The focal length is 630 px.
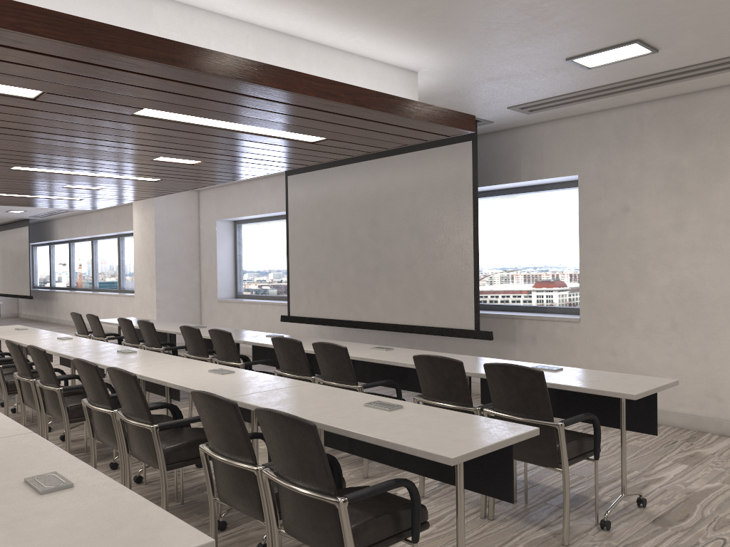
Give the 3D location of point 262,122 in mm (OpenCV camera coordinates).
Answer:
(-699, -1038, 4323)

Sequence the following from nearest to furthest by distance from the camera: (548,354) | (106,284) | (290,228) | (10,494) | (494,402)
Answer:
1. (10,494)
2. (494,402)
3. (548,354)
4. (290,228)
5. (106,284)

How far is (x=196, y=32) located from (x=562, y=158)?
409cm

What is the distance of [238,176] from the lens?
22.6 ft

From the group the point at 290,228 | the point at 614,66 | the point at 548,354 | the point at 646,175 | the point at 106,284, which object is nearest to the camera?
the point at 614,66

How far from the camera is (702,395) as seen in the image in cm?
546

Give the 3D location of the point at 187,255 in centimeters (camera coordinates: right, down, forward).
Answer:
(-326, -34, 1160)

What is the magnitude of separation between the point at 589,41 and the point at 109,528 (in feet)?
13.0

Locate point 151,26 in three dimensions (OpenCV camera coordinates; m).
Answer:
(-1.13, -1.31, 3.34)

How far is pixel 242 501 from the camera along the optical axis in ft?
9.04

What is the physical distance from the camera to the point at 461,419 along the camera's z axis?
279 centimetres

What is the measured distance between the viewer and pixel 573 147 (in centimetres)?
628

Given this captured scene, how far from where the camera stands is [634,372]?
5885mm

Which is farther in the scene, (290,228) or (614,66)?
(290,228)

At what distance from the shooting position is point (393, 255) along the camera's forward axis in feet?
23.8

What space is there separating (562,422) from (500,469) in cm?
68

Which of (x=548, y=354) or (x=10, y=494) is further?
(x=548, y=354)

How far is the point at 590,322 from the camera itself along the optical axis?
619cm

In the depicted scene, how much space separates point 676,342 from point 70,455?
16.6 feet

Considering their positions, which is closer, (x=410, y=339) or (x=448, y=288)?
(x=448, y=288)

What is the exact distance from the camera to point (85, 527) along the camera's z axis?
5.53 feet

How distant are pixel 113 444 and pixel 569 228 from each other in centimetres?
499

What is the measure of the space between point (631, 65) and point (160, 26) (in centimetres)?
335
